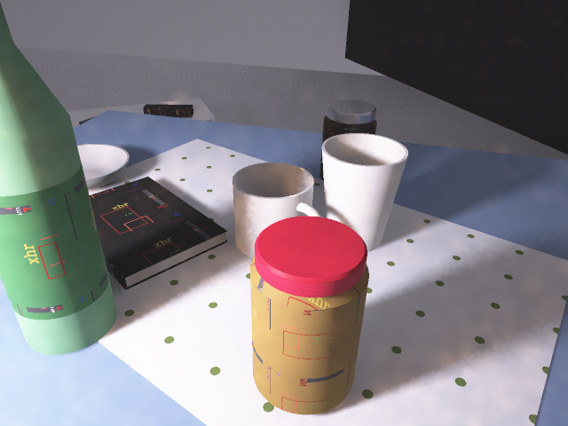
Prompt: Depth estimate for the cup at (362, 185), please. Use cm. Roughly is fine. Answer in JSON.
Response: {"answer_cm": 44}

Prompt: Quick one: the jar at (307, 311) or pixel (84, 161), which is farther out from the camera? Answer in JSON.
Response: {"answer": "pixel (84, 161)"}

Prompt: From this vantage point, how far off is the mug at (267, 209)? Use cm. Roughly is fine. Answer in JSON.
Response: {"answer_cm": 44}

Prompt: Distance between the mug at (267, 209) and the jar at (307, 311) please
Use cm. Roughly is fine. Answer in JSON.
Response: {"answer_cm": 19}

